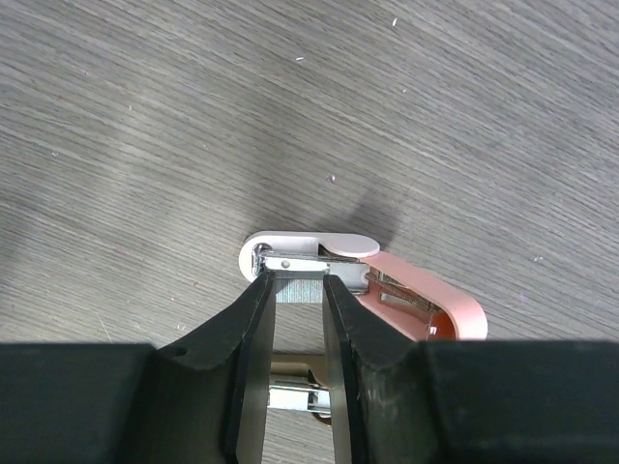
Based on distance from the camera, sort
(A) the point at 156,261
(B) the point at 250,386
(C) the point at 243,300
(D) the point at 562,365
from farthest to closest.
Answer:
(A) the point at 156,261, (C) the point at 243,300, (B) the point at 250,386, (D) the point at 562,365

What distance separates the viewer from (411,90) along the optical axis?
16.8 cm

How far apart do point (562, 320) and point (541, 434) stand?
0.736ft

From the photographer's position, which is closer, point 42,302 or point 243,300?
point 243,300

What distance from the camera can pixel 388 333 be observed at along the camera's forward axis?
85mm

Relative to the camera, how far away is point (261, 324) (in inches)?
3.95

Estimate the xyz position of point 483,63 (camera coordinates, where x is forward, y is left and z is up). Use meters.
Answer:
(0.165, -0.078, 0.076)

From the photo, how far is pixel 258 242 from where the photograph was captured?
183 millimetres

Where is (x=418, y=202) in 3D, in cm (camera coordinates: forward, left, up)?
(18.6, -5.6, 1.7)

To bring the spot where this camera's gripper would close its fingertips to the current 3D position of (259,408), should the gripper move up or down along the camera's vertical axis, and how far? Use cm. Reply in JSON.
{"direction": "down", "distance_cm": 2.7}

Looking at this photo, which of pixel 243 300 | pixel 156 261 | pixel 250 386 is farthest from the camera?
pixel 156 261

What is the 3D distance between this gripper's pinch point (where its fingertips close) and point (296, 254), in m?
0.033

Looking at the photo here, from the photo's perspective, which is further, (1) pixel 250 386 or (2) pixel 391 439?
(1) pixel 250 386

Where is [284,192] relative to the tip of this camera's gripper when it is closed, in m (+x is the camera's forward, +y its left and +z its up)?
(0.033, 0.007, 0.039)

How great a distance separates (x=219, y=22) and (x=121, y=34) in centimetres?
4.1

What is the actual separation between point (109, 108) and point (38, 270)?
9.3cm

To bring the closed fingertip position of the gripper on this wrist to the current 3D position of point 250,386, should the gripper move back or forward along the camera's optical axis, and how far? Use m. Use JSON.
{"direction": "back", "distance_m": 0.068}

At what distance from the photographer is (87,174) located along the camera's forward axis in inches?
6.95

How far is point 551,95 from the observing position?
0.171 m

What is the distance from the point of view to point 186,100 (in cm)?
16.7

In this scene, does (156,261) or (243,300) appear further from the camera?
(156,261)

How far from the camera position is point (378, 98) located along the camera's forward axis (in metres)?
0.169

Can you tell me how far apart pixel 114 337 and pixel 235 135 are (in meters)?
0.129

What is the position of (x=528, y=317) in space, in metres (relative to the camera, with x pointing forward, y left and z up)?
(0.211, -0.125, -0.045)

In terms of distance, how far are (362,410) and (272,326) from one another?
7.5cm

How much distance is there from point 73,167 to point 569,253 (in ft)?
0.825

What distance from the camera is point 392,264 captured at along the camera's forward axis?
16.6cm
